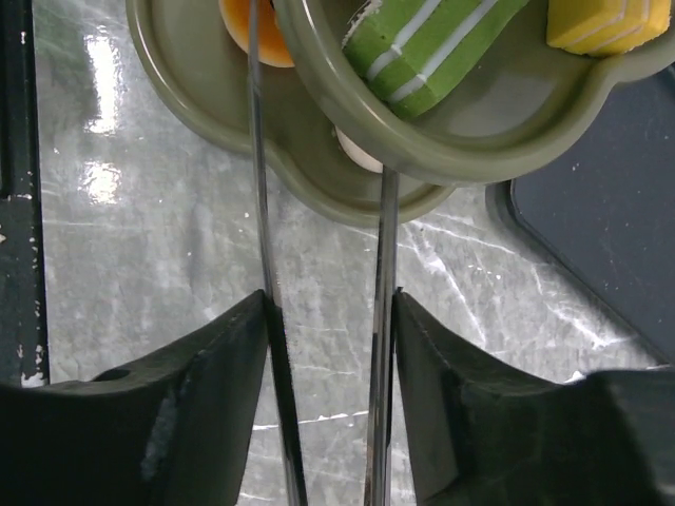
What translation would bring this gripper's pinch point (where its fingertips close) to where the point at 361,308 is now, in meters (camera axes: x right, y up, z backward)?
(0.017, -0.024, -0.160)

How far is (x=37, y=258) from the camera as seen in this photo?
0.240m

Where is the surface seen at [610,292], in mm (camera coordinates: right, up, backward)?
(248, -39, -387)

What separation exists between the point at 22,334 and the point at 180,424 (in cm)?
23.2

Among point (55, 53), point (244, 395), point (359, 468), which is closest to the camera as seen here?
point (244, 395)

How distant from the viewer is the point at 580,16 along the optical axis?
148 mm

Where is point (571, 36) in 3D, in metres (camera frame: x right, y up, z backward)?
(0.085, 0.081, -0.155)

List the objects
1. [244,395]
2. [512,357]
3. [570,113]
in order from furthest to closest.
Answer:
[512,357], [570,113], [244,395]

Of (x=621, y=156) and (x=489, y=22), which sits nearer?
(x=489, y=22)

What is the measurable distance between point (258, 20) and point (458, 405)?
0.750ft

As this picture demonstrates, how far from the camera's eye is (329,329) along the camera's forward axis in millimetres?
302

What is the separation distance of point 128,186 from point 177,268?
5.9 cm

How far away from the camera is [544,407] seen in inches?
1.64

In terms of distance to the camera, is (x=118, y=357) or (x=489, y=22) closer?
(x=489, y=22)

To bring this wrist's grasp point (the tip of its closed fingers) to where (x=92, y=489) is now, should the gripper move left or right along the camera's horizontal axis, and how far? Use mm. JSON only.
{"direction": "left", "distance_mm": 28}

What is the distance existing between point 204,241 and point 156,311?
0.053 m

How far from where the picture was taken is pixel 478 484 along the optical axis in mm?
63

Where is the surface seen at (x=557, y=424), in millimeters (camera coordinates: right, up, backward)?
(21, -17, -40)

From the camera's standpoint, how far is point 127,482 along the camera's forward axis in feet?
0.200

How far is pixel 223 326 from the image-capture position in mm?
109

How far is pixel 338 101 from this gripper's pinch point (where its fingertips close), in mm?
68

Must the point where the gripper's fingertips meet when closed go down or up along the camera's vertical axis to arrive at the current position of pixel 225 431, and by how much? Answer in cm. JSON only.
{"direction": "down", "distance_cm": 2.4}

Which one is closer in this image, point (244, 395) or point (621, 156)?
point (244, 395)

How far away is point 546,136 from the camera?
153 millimetres

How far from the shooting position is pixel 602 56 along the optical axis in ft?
0.548

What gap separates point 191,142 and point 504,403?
260 millimetres

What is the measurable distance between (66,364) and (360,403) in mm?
198
